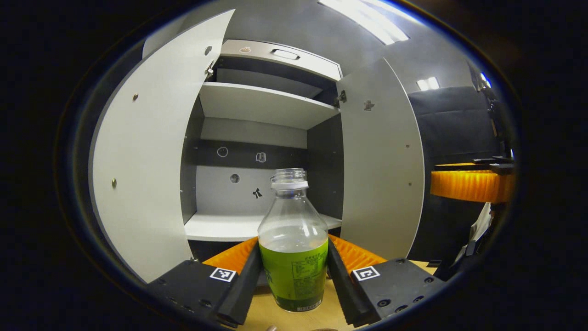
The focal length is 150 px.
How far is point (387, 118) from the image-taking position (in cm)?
30.8

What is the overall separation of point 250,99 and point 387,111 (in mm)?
422

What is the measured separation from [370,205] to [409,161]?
0.18 m

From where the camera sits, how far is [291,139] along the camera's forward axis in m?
0.69

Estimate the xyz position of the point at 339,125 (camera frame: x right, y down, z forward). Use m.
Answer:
(0.169, -0.178, 0.506)

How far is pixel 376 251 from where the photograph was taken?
298 mm

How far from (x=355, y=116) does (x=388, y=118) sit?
12.7 centimetres

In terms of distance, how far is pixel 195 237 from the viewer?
25.3 centimetres

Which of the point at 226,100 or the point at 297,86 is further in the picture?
the point at 297,86

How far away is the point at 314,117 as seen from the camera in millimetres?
579

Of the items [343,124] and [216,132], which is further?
[216,132]

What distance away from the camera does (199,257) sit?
1.070 ft

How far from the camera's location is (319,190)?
1.979ft

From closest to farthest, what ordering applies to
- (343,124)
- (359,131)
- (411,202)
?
(411,202), (359,131), (343,124)

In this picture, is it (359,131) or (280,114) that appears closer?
(359,131)

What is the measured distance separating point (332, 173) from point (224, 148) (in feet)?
1.46

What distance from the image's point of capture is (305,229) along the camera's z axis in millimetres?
101

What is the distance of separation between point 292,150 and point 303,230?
0.60m

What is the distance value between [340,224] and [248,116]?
0.59 metres

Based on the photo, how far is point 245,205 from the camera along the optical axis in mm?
582

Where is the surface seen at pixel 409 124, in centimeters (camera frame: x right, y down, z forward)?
(27.0, -11.4, 25.2)

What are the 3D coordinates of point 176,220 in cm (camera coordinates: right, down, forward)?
(-23.9, 12.2, 21.0)

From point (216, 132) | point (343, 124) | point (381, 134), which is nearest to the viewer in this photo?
point (381, 134)
